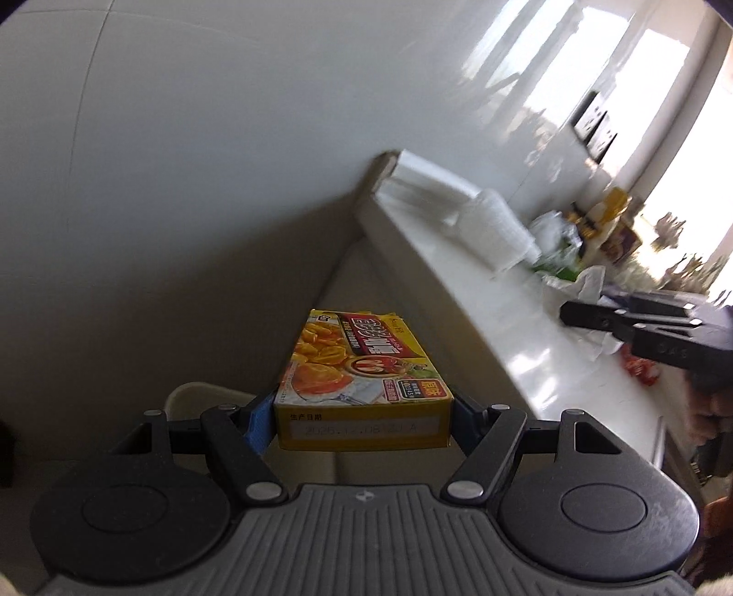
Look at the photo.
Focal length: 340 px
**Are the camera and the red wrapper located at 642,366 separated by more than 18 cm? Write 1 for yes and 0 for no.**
1

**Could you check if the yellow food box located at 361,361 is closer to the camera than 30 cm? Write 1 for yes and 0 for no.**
1

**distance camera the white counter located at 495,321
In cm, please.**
26.2 cm

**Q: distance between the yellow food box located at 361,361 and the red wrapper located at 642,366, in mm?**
531 mm

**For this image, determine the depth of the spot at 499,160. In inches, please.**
16.2 in

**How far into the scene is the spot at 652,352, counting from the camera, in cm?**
19.7 cm

